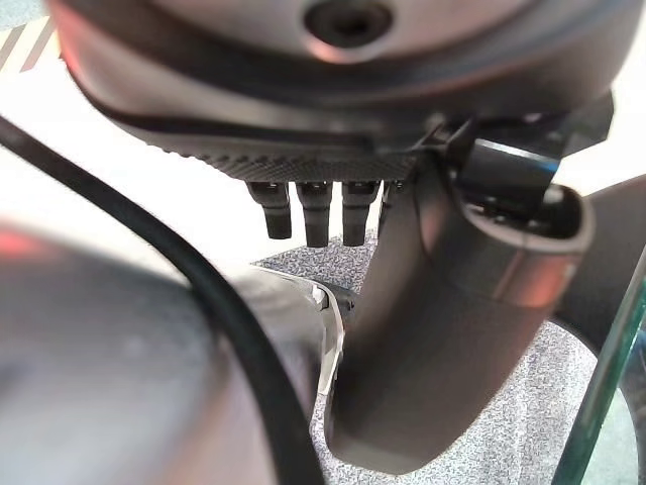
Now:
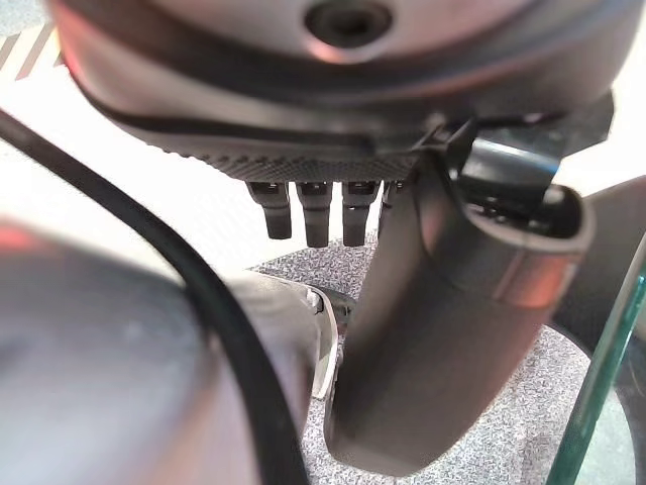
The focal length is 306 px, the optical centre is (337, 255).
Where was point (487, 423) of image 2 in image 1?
[487, 419]
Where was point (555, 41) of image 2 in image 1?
on the gripper
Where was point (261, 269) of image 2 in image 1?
[266, 263]
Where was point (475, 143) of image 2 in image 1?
moved
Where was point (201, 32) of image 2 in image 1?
on the gripper
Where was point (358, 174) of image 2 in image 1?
on the gripper
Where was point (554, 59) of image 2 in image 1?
on the gripper
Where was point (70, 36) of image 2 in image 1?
on the gripper
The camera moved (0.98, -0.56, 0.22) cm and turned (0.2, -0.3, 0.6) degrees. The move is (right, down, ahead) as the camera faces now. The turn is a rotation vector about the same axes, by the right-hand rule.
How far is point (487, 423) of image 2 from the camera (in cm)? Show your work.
In image 1: (487, 419)
Lens distortion: small
With the camera's turn undone = (487, 419) rotated by (-0.2, 0.3, -0.6) degrees = (491, 419)
Shift in x = 491 - 487 = 4 px, too small to triangulate
Estimated depth ≈ 55.3 cm
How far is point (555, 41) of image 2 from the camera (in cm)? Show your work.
In image 1: it moves with the camera, so can't triangulate
Estimated depth ≈ 4.4 cm
